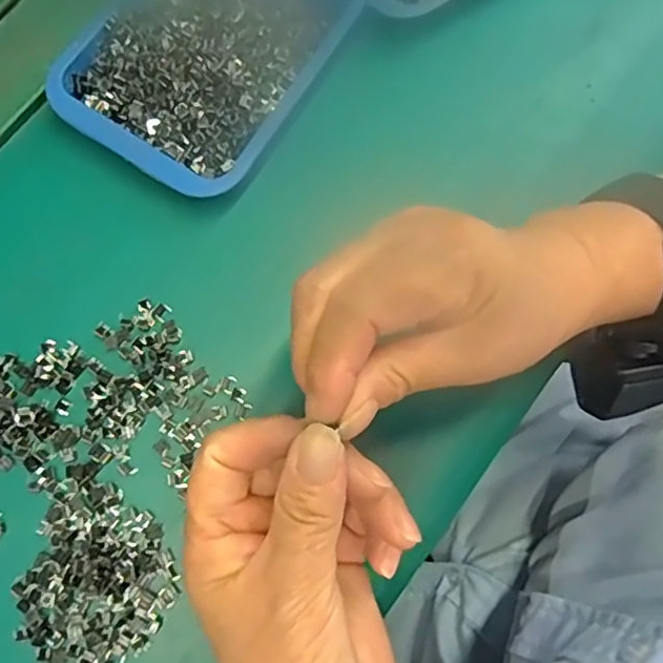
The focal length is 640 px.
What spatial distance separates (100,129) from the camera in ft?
1.044

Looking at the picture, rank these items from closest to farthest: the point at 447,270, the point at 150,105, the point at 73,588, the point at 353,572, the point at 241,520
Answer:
the point at 447,270 → the point at 241,520 → the point at 353,572 → the point at 73,588 → the point at 150,105

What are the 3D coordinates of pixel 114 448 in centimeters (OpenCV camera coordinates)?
(-10.5, 5.6, 30.2)

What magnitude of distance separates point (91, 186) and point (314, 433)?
0.723 feet

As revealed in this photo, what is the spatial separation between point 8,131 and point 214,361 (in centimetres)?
16.9

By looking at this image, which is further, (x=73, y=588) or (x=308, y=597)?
(x=73, y=588)

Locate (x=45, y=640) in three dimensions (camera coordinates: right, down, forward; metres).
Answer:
(-0.127, 0.137, 0.278)

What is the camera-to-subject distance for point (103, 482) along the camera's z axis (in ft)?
0.978

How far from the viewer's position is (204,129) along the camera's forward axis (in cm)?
32.2

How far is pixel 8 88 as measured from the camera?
334 millimetres

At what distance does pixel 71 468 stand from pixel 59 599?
5.8cm

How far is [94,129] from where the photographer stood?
1.042ft

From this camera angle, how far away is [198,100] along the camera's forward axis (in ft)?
1.051

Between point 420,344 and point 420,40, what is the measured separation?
212 millimetres

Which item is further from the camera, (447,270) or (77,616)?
(77,616)

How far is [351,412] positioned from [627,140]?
0.255 m

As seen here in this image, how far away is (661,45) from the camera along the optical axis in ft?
1.228

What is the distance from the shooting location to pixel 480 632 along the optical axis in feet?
1.238

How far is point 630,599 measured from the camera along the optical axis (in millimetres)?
261

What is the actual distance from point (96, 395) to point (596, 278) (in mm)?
225

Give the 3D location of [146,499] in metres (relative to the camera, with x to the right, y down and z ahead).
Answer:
(-0.088, 0.079, 0.299)

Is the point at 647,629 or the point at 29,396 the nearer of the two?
the point at 647,629

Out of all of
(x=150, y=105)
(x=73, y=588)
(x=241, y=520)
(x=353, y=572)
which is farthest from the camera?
(x=150, y=105)
